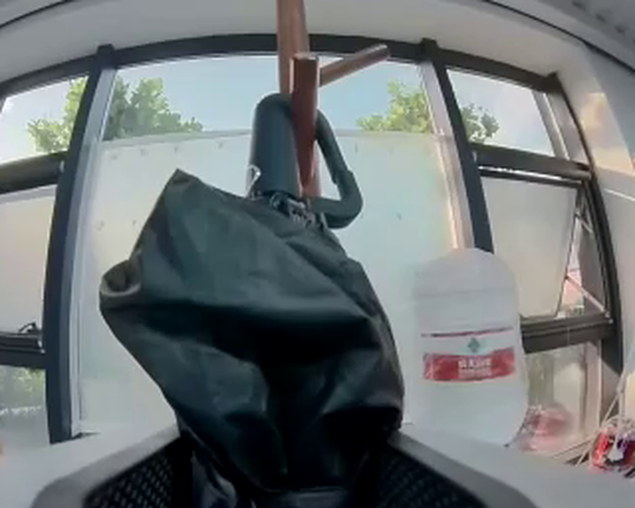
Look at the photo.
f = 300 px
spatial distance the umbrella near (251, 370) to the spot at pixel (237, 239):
4 cm
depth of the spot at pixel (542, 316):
135 cm
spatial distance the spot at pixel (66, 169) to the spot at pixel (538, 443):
272 cm
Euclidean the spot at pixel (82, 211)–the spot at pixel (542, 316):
223 cm
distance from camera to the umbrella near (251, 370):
9 cm
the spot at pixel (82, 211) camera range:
104 cm
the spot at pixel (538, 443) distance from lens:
130 cm
